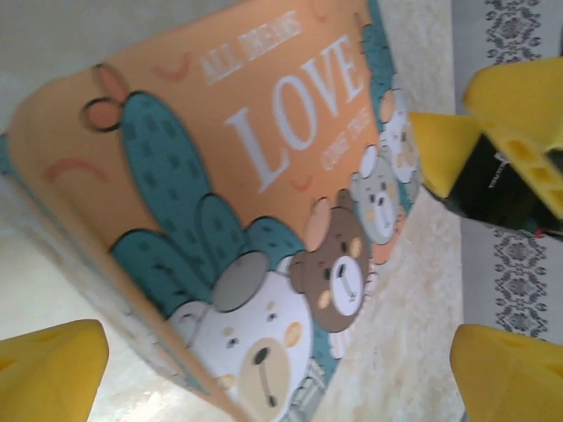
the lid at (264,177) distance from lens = 10.7 centimetres
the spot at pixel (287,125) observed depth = 11.6 centimetres
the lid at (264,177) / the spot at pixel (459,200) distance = 17.3 centimetres
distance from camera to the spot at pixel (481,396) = 8.2 centimetres
